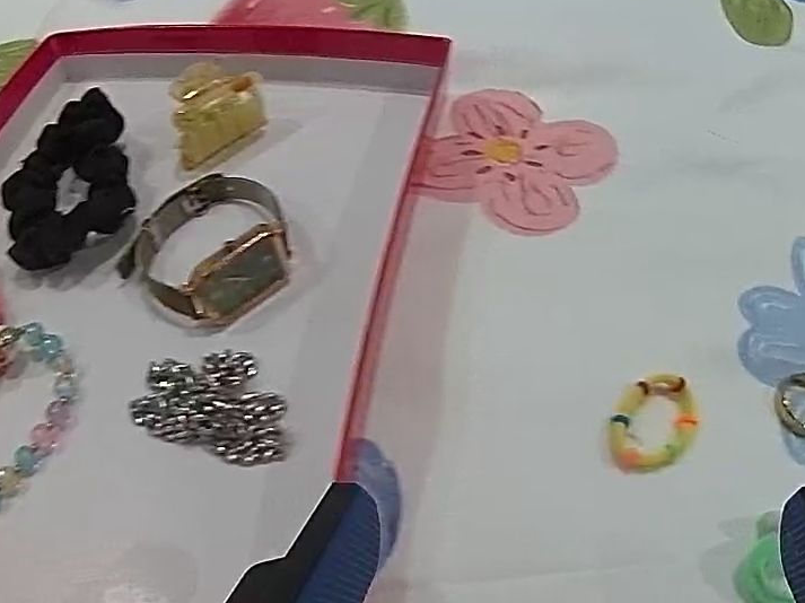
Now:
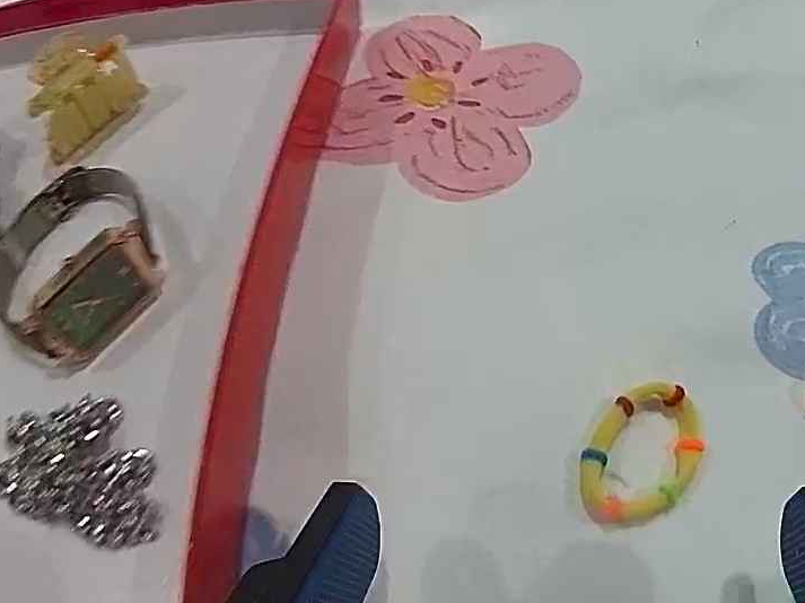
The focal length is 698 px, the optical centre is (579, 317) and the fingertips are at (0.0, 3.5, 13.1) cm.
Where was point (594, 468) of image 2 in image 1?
[620, 428]
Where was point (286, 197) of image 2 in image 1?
[403, 223]
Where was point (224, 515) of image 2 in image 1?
[350, 443]
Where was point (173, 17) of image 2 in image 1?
[289, 62]
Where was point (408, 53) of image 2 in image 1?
[484, 118]
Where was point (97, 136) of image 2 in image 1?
[225, 150]
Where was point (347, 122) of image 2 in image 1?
[438, 168]
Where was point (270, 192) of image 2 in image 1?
[396, 220]
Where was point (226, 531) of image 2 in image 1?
[348, 455]
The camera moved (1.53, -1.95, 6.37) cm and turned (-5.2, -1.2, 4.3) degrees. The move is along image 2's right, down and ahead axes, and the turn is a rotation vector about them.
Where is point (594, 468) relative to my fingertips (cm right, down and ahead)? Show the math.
Match in image 1: (620, 428)
Lens distortion: small
Without the rotation = (620, 428) rotated by (5.2, 1.2, -4.3) degrees = (640, 360)
Shift in y = 360 - 468 = -108 px
Pixels from centre = 360 - 317 = 43 px
Depth = (focal length * move down - pixels from centre * move ahead) / shift = (698 * (-1.95) - 43 * 6.37) / (-108) = (-1361.1 - 273.91) / (-108) = -1635.01 / (-108) = 15.1 cm
Right of the camera = (x - centre x) * depth / focal length = (594 - 579) * 15.1 / 698 = 0.3 cm
Down from the camera = (y - centre y) * depth / focal length = (468 - 317) * 15.1 / 698 = 3.3 cm
From the fingertips = (right, down, depth) - fingertips = (0.3, 3.3, 15.1) - (0.0, 3.5, 13.1) = (0.3, -0.2, 2.0) cm
Is that point where the fingertips would close? no
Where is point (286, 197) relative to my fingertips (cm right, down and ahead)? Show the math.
Match in image 1: (403, 223)
Lens distortion: too large to triangulate
Estimated depth: about 15.8 cm
Right of the camera: about -7.2 cm
Down from the camera: about -2.9 cm
From the fingertips = (right, down, depth) - fingertips = (-7.2, -2.9, 15.8) - (0.0, 3.5, 13.1) = (-7.2, -6.4, 2.7) cm
Is that point where the fingertips would close? no
